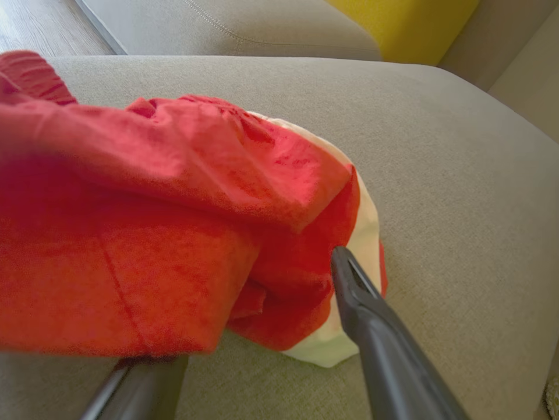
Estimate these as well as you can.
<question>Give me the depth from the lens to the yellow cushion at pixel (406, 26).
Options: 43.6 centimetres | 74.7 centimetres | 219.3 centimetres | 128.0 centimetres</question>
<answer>74.7 centimetres</answer>
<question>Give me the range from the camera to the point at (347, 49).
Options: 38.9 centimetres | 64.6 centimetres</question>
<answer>64.6 centimetres</answer>
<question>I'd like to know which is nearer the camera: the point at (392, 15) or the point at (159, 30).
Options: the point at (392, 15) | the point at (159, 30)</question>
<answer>the point at (159, 30)</answer>
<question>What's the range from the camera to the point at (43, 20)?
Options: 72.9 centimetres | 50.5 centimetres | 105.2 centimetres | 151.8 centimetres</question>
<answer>105.2 centimetres</answer>
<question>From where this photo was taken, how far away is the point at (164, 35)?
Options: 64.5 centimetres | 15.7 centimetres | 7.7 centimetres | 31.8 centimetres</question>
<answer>64.5 centimetres</answer>
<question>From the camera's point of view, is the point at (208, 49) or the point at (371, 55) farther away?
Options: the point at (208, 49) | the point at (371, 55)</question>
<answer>the point at (371, 55)</answer>
